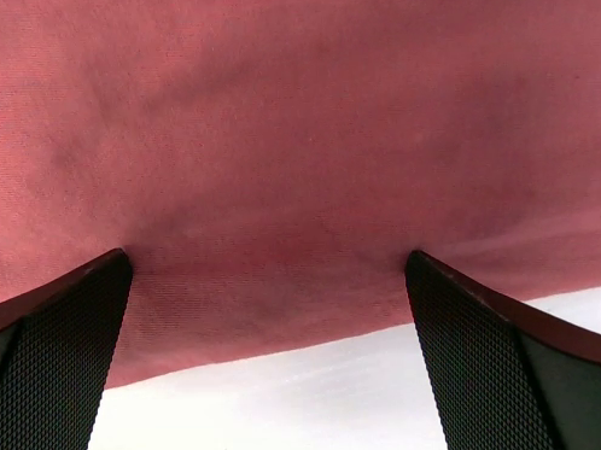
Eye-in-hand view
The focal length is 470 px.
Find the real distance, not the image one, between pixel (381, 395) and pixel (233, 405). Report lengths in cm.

~5.9 cm

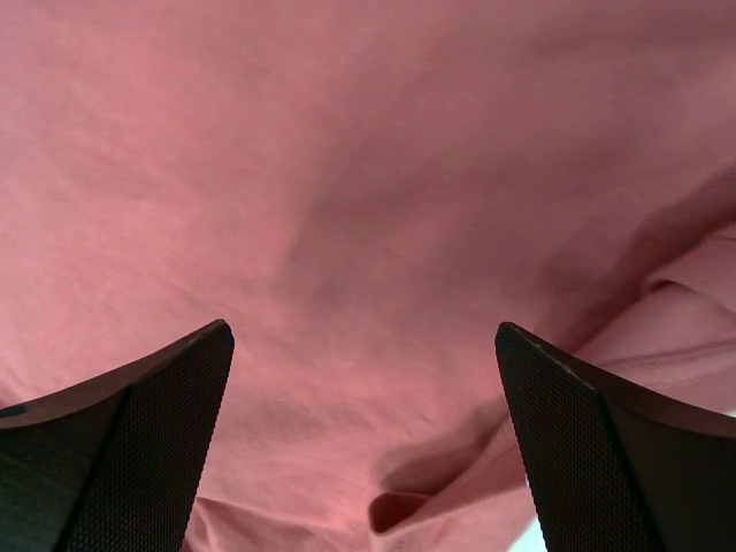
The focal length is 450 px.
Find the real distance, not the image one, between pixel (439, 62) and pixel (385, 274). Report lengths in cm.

~7.3 cm

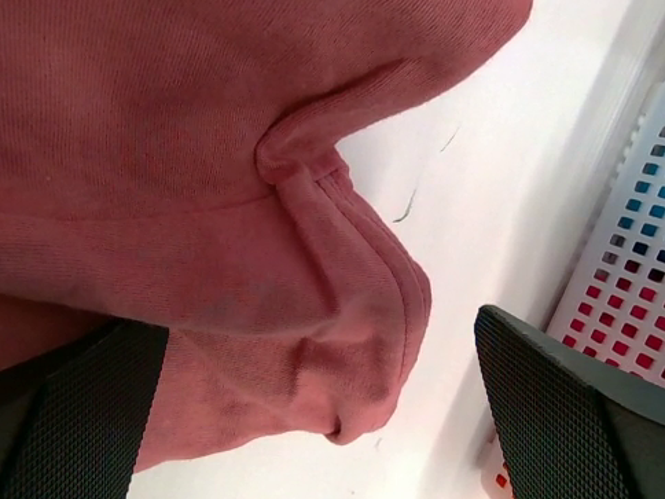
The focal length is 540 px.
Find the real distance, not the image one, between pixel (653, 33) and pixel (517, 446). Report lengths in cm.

~26.9 cm

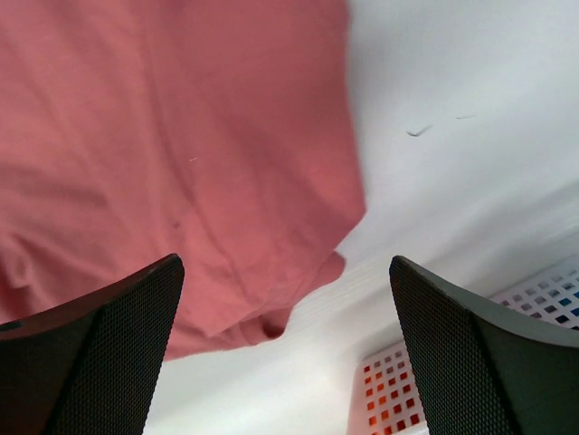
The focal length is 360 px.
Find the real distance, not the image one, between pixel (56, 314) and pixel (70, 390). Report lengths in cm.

~1.8 cm

